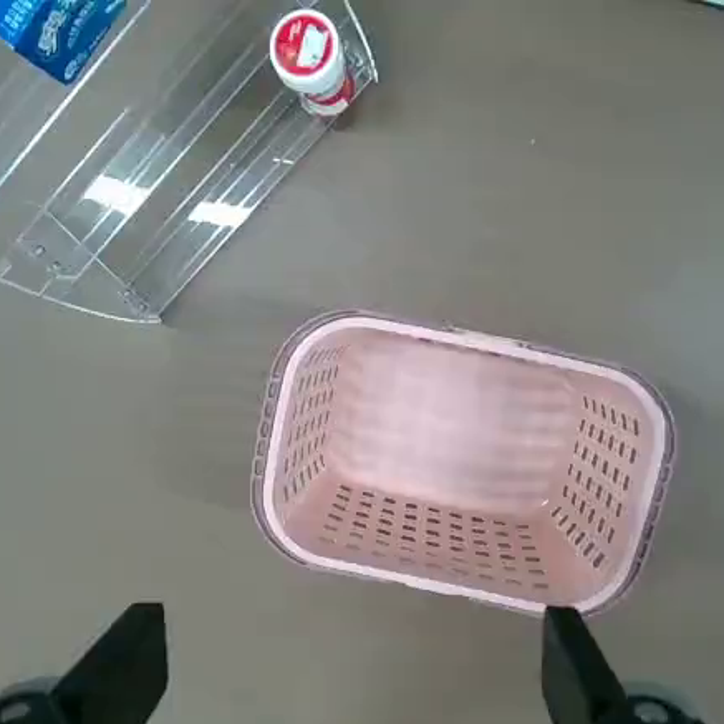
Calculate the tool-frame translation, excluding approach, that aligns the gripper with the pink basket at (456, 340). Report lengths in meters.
right by 0.049, then up by 0.059
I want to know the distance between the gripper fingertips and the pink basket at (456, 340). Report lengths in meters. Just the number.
0.328
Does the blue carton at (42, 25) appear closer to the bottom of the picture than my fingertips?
no
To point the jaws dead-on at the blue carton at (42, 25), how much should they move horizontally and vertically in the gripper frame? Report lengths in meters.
left by 0.198, then up by 0.242
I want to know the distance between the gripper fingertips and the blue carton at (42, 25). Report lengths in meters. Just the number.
0.396
